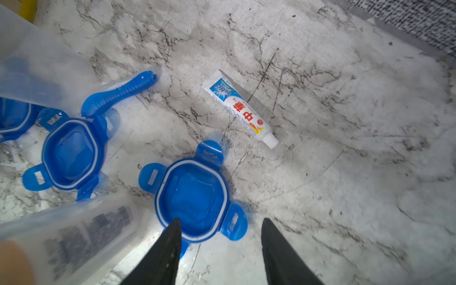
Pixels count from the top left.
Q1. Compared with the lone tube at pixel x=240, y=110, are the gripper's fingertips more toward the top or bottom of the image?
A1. The gripper's fingertips are closer to the bottom edge than the lone tube at pixel x=240, y=110.

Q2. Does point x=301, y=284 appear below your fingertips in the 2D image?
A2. Yes.

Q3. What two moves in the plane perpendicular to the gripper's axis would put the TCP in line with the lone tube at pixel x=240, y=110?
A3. Shift 1.9 cm right and 3.5 cm up.

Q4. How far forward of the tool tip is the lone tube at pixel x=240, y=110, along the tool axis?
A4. That'd be 10.7 cm.

